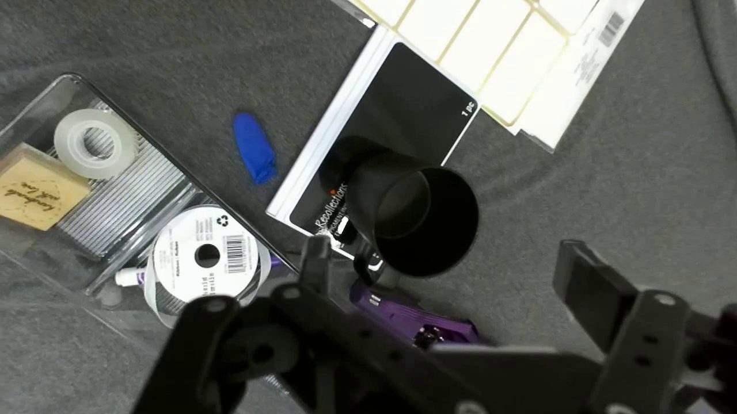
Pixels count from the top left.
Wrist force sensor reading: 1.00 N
Depth-wise, the spot at <192, 291> or the spot at <387, 274>: which comes first? The spot at <192, 291>
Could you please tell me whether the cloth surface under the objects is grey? Yes, the cloth surface under the objects is grey.
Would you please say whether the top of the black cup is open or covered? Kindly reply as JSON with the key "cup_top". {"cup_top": "open"}
What is the distance between the camera and the cup at <403, 213>? 15.0 inches
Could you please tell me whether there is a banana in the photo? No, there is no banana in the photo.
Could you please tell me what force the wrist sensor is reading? The wrist force sensor is reading 1.00 N.
Tell me the distance from the viewpoint to the spot at <158, 325>. 15.0 inches
Tell me the distance between the camera and the scale at <412, 98>. 15.2 inches
